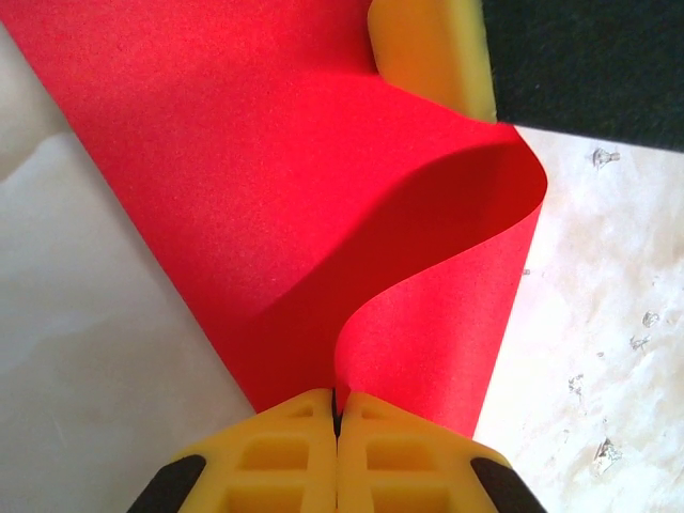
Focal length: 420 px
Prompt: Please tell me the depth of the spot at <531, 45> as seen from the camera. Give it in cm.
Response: 5.8

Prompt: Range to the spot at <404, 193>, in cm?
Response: 10.4

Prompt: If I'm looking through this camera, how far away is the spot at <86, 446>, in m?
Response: 0.082

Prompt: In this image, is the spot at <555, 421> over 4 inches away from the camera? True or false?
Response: True

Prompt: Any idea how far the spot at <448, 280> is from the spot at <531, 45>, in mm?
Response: 66

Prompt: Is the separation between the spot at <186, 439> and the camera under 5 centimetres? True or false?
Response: False

